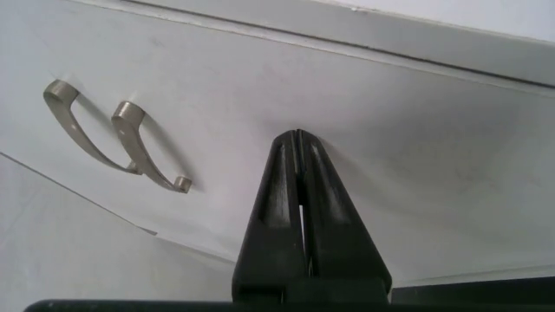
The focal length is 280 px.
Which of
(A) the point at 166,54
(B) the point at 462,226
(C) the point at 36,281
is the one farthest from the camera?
(C) the point at 36,281

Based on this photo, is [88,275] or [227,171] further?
[88,275]

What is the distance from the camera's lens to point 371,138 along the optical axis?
0.14 meters

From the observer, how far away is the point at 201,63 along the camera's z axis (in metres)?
0.13

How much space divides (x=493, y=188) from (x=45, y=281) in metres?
1.17

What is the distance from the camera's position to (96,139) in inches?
9.66

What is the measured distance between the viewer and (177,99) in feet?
0.53

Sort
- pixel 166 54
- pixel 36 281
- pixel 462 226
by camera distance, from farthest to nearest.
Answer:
pixel 36 281 > pixel 462 226 > pixel 166 54

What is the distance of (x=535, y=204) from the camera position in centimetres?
15.3

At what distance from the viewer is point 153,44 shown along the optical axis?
0.432ft

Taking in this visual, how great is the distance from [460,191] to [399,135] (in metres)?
0.06

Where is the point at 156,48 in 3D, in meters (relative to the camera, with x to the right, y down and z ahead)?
(-0.056, -0.049, 0.133)

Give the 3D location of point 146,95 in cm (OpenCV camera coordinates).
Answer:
(-7.6, -3.4, 16.6)

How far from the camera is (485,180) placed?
0.479 feet

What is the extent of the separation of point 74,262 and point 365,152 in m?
1.08

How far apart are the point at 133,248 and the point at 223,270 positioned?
0.30 meters

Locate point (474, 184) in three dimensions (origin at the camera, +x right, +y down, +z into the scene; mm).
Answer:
(106, 16, 151)

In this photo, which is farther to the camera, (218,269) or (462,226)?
(218,269)

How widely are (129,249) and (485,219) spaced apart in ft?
3.27

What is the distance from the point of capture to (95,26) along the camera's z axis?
0.13 m

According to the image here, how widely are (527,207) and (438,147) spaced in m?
0.07

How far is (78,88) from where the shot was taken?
0.18 metres

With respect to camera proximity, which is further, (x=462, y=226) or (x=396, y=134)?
(x=462, y=226)
